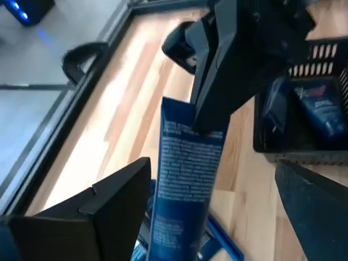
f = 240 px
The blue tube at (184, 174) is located 23 millimeters from the end effector's fingertips.
